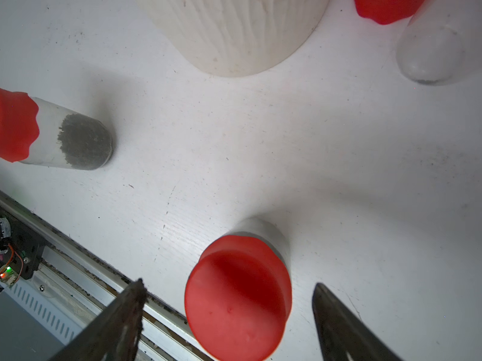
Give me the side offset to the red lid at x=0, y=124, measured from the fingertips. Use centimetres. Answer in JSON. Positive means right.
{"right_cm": -21.3}

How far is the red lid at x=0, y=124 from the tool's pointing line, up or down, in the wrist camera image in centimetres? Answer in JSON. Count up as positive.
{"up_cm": 4.6}

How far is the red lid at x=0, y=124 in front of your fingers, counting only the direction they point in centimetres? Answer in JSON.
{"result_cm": 12.6}

